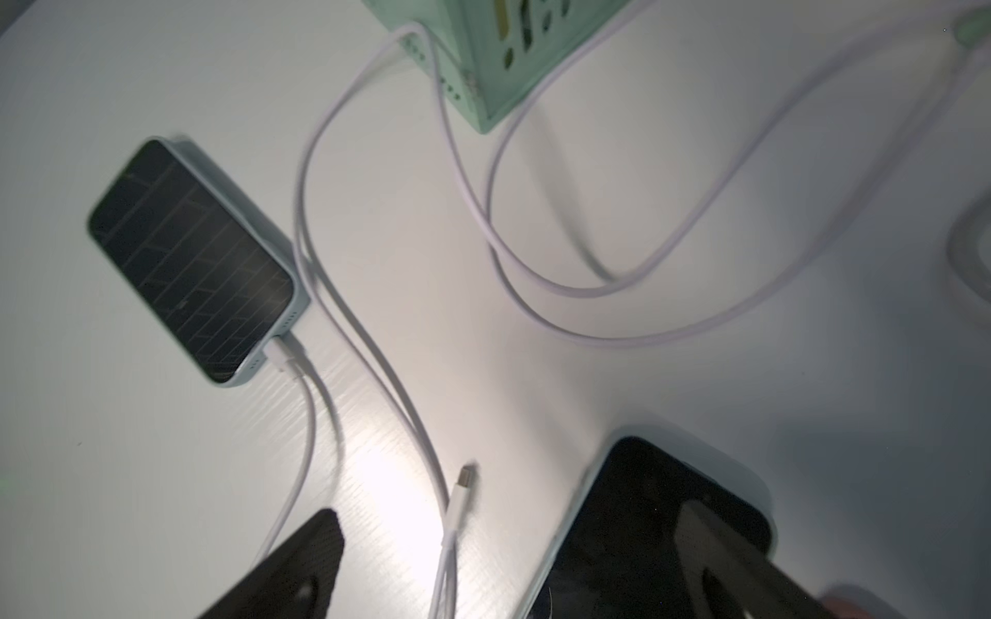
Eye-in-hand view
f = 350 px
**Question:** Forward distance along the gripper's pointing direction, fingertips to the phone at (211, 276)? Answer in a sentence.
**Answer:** In the gripper's forward direction, the gap from the tips to the phone at (211, 276) measures 0.123 m.

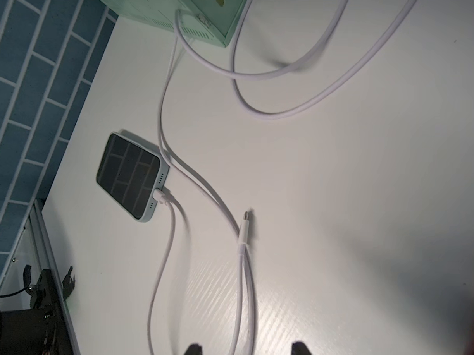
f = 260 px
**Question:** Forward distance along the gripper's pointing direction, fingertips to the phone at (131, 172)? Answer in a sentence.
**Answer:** In the gripper's forward direction, the gap from the tips to the phone at (131, 172) measures 0.226 m.

